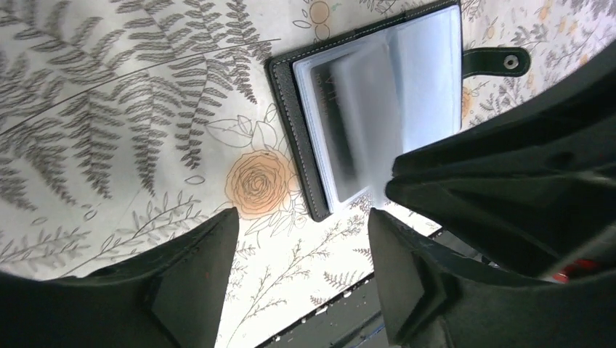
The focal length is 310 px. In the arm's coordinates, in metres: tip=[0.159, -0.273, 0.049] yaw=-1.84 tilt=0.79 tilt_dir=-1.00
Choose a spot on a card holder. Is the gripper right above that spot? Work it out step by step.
Card holder: pixel (422, 70)
Spot straight below the gripper: (266, 192)
Gap right in the picture: about 0.113 m
Gap up in the picture: about 0.068 m
Picture right, in the arm's axes = (cos(yaw), sin(yaw)) = (cos(-1.84), sin(-1.84)) = (-0.266, -0.964)
Picture up, in the arm's axes = (-sin(yaw), cos(yaw)) = (0.964, -0.266)
Move = gap right * picture right + gap up * picture up = 0.113 * (-0.266, -0.964) + 0.068 * (0.964, -0.266) = (0.035, -0.127) m
Goal = tip + move = (0.159, -0.273) + (0.035, -0.127) = (0.194, -0.400) m
Length of the move = sqrt(0.035^2 + (-0.127)^2) = 0.132 m
Lined up (within 0.02 m)? 0.132 >= 0.02, so no
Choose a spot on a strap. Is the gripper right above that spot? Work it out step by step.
Strap: pixel (486, 61)
Spot straight below the gripper: (266, 192)
Gap right in the picture: about 0.176 m
Gap up in the picture: about 0.076 m
Picture right, in the arm's axes = (cos(yaw), sin(yaw)) = (cos(-1.84), sin(-1.84)) = (-0.266, -0.964)
Picture up, in the arm's axes = (-sin(yaw), cos(yaw)) = (0.964, -0.266)
Move = gap right * picture right + gap up * picture up = 0.176 * (-0.266, -0.964) + 0.076 * (0.964, -0.266) = (0.026, -0.190) m
Goal = tip + move = (0.159, -0.273) + (0.026, -0.190) = (0.185, -0.463) m
Length of the move = sqrt(0.026^2 + (-0.190)^2) = 0.192 m
Lined up (within 0.02 m)? 0.192 >= 0.02, so no
